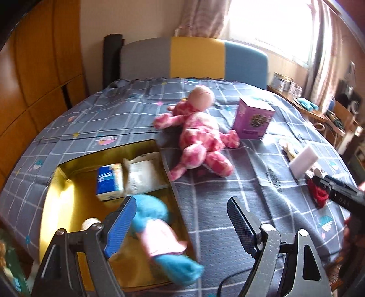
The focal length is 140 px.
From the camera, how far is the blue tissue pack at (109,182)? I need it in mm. 242 millimetres.
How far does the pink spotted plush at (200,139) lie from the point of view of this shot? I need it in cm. About 27.2 centimetres.
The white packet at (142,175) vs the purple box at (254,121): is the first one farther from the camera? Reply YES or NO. NO
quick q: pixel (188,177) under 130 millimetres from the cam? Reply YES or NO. NO
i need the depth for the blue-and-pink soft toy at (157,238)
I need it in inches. Somewhere near 5.6 inches.
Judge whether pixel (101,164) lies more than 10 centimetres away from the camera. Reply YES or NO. YES
